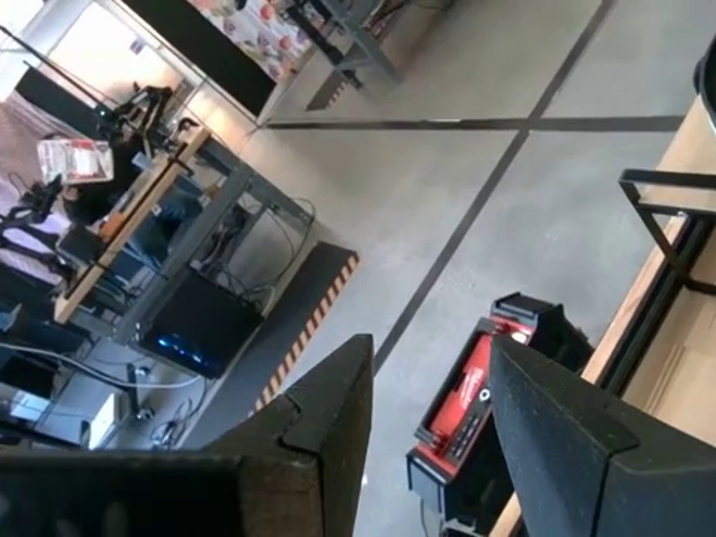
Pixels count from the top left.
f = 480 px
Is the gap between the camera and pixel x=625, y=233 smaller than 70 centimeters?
No

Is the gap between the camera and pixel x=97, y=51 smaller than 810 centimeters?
Yes

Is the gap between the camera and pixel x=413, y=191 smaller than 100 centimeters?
No

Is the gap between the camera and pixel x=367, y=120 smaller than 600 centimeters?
Yes

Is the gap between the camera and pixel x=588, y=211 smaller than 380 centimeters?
Yes

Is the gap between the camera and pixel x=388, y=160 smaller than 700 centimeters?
Yes

